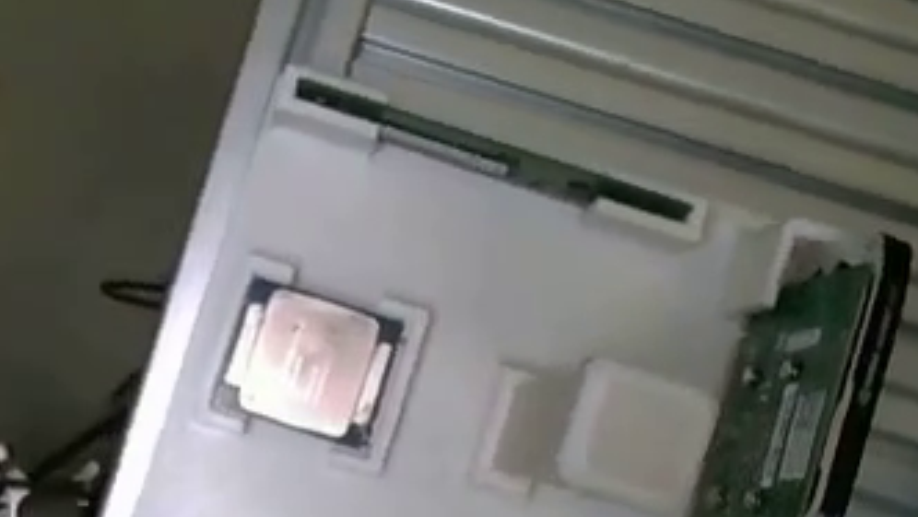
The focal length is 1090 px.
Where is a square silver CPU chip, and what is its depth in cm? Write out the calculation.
Location: (311, 358)
Opposite edges: (236, 341), (384, 386)
Size in pixels = sqrt((384 - 236)^2 + (386 - 341)^2) = 155 px
Actual size: about 5.1 cm
Depth = focal length * actual size / size in pixels = 1090 * 5.1 / 155 = 35.9 cm
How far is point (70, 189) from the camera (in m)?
1.246
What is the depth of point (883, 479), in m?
0.378
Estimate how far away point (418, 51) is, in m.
0.383
